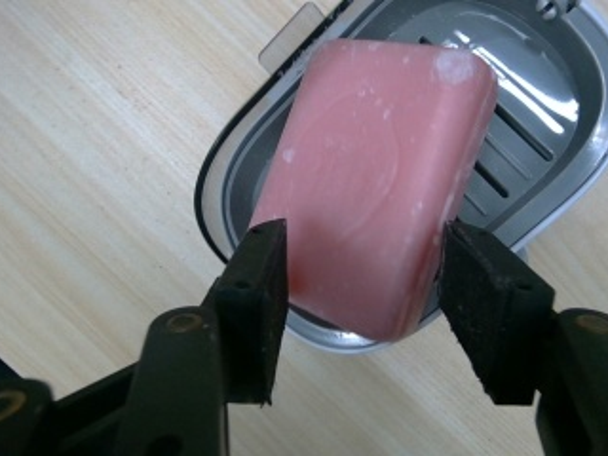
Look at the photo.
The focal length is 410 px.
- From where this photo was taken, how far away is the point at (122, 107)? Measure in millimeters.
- Approximately 185 millimeters
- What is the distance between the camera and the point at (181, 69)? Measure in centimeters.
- Approximately 17.8 centimeters
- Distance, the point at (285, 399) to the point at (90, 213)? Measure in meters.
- Approximately 0.126 meters
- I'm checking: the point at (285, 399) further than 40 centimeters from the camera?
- No
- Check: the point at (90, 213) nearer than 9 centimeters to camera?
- No
